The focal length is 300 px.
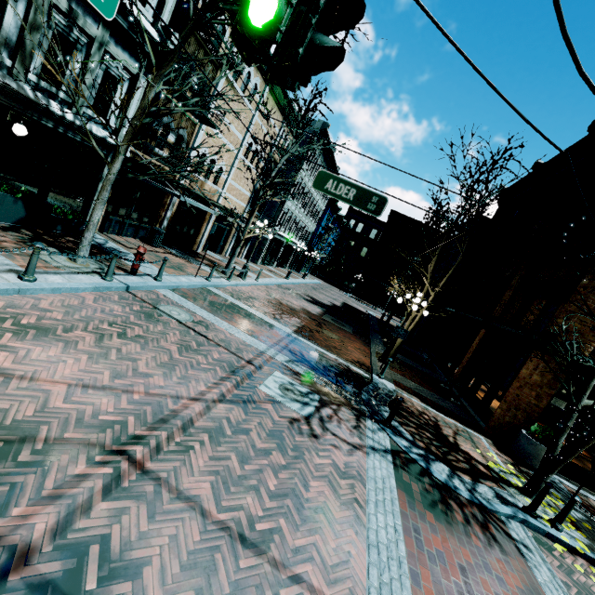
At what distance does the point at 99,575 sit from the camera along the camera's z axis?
2.53 meters

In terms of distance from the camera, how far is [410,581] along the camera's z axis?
3.85m

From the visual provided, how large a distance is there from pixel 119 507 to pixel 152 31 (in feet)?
43.8

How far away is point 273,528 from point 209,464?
1166mm

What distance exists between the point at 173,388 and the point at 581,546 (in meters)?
9.21

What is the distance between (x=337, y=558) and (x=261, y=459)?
1.60 m

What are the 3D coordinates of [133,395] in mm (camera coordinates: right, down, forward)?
(-2596, 1552, 4707)

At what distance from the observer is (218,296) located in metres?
12.2

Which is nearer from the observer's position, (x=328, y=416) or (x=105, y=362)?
(x=105, y=362)

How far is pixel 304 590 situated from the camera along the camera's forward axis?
3.16m

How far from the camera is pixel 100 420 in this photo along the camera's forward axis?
13.1ft

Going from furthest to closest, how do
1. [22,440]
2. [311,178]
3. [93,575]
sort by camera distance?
[311,178], [22,440], [93,575]

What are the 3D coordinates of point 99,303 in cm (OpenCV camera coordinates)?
(-468, 14, 702)

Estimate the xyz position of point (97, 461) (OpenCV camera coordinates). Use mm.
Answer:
(-2322, 1901, 3447)

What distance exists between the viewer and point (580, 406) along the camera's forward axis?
750 cm

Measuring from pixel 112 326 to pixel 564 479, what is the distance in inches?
578

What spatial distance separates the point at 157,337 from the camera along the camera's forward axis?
268 inches

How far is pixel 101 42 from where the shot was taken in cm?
909

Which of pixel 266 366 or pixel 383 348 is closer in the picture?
pixel 266 366

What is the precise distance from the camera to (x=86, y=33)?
347 inches

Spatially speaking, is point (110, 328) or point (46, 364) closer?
point (46, 364)

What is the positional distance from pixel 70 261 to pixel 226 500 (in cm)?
777

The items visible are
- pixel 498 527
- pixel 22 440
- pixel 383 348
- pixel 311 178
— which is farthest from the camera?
pixel 311 178
